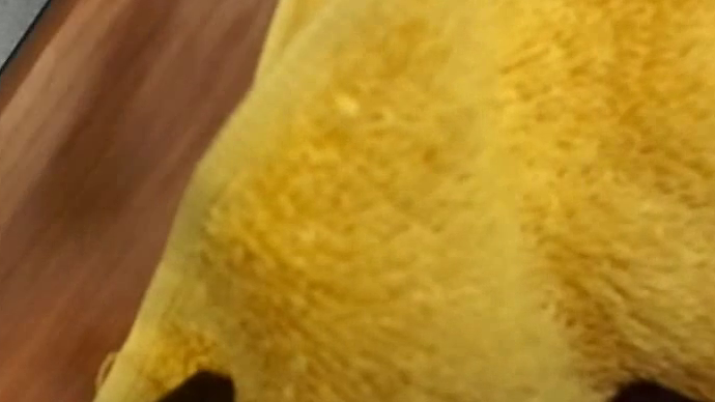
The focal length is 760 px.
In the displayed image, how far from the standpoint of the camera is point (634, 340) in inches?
5.21

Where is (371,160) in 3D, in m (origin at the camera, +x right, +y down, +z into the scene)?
(0.002, -0.006, 0.125)

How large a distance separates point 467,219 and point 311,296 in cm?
2.9

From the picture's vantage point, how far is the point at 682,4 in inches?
5.24

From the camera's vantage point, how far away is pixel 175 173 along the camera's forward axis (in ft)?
0.48

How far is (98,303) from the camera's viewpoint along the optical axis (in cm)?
14.8

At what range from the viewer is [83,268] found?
0.15 m

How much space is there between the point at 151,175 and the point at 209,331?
3.5 centimetres

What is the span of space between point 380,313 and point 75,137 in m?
0.07

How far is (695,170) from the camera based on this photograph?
13.2 cm

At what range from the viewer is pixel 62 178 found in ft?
0.47

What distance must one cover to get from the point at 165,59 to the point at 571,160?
0.07 m

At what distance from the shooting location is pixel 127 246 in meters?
0.15

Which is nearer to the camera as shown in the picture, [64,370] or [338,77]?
[338,77]

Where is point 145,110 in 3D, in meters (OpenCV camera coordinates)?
(-0.041, -0.017, 0.144)

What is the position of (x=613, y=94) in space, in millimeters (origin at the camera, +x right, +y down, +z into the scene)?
(42, -17, 134)

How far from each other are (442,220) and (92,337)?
0.07 m

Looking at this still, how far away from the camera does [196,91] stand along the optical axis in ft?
0.47
